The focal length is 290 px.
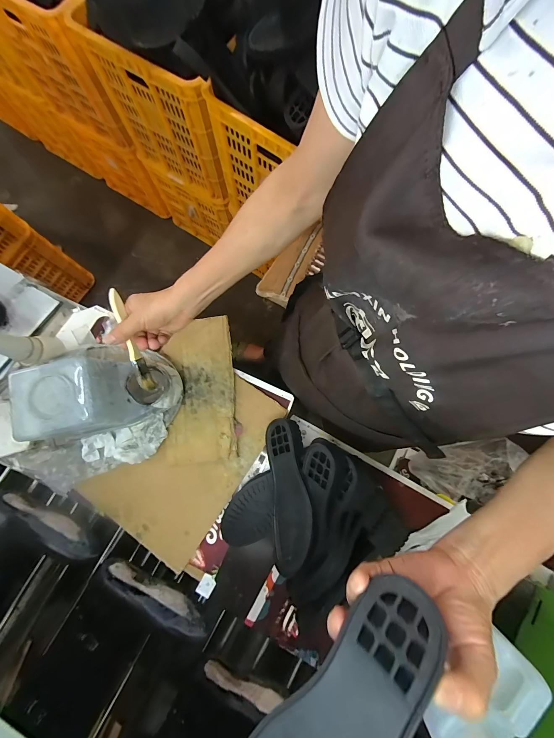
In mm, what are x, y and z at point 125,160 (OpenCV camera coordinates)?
(-623, -859, 1175)

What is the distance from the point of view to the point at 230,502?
1.570 ft

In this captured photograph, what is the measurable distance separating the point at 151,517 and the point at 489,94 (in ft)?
1.973

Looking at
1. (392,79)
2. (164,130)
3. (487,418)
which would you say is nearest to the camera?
(392,79)

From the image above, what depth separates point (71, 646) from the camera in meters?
0.513

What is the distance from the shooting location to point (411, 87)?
0.154 meters

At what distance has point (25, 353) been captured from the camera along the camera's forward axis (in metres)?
0.491

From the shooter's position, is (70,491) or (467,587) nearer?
(467,587)

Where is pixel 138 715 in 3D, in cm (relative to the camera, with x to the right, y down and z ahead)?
(-22.0, 55.0, 45.3)

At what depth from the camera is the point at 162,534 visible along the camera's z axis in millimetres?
474

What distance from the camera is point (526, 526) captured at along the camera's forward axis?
26.1cm

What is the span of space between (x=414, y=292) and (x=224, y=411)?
1.300ft

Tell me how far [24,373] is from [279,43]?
75.8 centimetres

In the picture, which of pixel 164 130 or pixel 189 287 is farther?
pixel 164 130

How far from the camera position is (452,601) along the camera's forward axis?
22.9 centimetres

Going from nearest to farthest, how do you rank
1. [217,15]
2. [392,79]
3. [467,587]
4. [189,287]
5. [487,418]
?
[392,79]
[487,418]
[467,587]
[189,287]
[217,15]

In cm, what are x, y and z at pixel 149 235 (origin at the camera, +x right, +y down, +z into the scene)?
(-64.6, -68.0, 144.7)

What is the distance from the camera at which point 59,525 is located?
0.492 m

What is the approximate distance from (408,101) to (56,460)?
2.045 feet

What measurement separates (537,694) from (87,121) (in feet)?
5.821

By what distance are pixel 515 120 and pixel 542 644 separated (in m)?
0.618

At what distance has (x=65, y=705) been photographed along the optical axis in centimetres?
47.4

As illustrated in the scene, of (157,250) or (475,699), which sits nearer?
(475,699)
